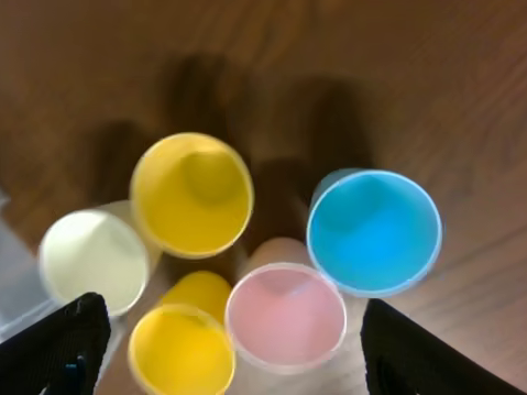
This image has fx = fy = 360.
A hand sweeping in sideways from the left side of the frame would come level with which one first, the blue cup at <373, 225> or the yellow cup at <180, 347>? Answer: the yellow cup
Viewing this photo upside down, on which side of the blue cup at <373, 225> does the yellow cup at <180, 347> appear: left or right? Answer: right
